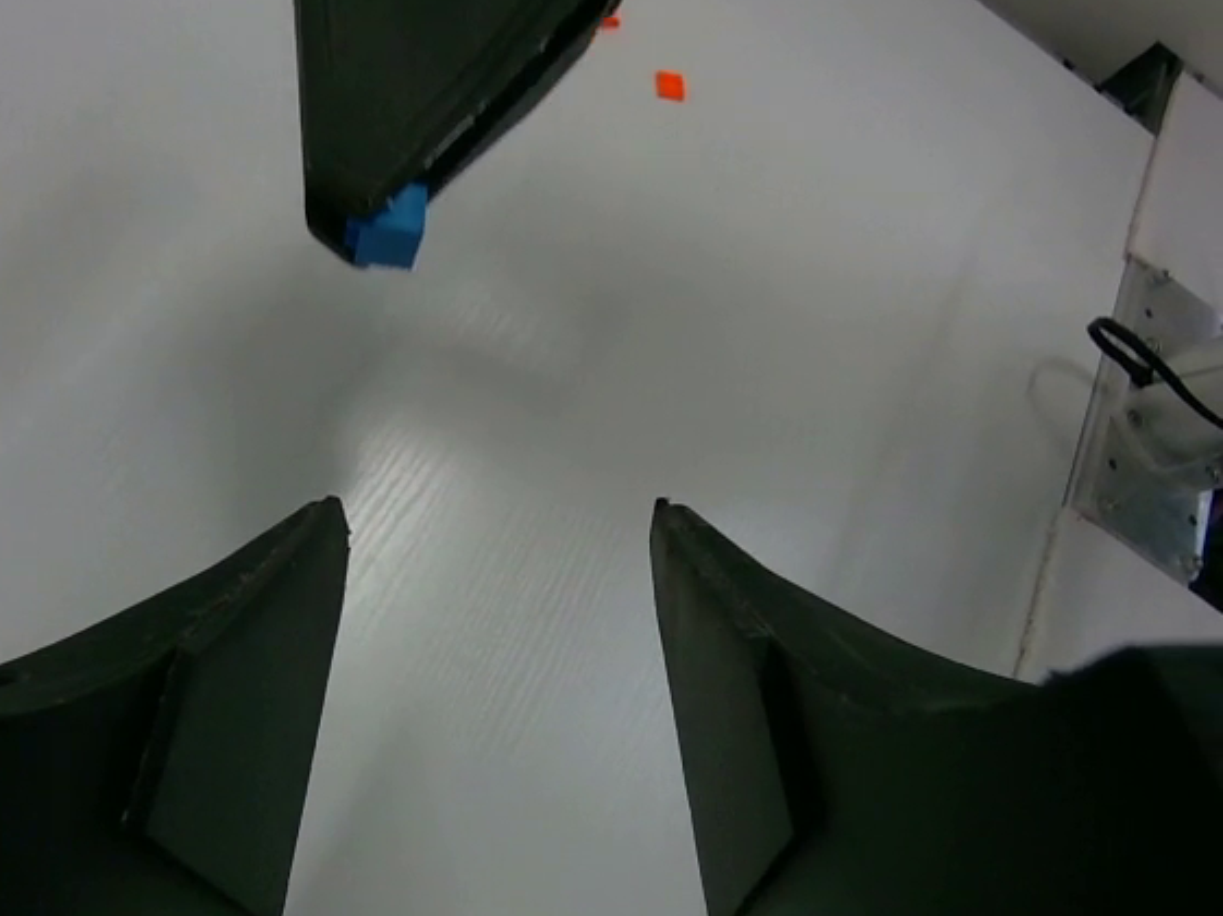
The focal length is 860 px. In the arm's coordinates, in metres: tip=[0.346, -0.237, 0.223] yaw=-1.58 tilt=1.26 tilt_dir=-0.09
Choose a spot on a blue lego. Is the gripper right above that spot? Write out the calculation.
Blue lego: at (386, 238)
Going straight down, the gripper lands at: (376, 656)
Offset right in the picture ≈ -0.023 m
Offset up in the picture ≈ 0.039 m
Picture right, in the arm's axes = (cos(yaw), sin(yaw)) = (cos(-1.58), sin(-1.58)) = (-0.009, -1.000)
Picture up, in the arm's axes = (-sin(yaw), cos(yaw)) = (1.000, -0.009)
Move = offset right × picture right + offset up × picture up = -0.023 × (-0.009, -1.000) + 0.039 × (1.000, -0.009) = (0.039, 0.023) m
Goal = tip + move = (0.346, -0.237) + (0.039, 0.023) = (0.385, -0.214) m
Distance to move = √(0.039² + 0.023²) = 0.045 m
Lined up (within 0.02 m)? 0.045 ≥ 0.02, so no
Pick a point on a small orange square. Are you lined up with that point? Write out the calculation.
Small orange square: at (668, 81)
Going straight down, the gripper lands at: (376, 656)
Offset right in the picture ≈ 0.145 m
Offset up in the picture ≈ 0.321 m
Picture right, in the arm's axes = (cos(yaw), sin(yaw)) = (cos(-1.58), sin(-1.58)) = (-0.009, -1.000)
Picture up, in the arm's axes = (-sin(yaw), cos(yaw)) = (1.000, -0.009)
Move = offset right × picture right + offset up × picture up = 0.145 × (-0.009, -1.000) + 0.321 × (1.000, -0.009) = (0.320, -0.148) m
Goal = tip + move = (0.346, -0.237) + (0.320, -0.148) = (0.666, -0.385) m
Distance to move = √(0.320² + (-0.148)²) = 0.353 m
Lined up (within 0.02 m)? 0.353 ≥ 0.02, so no
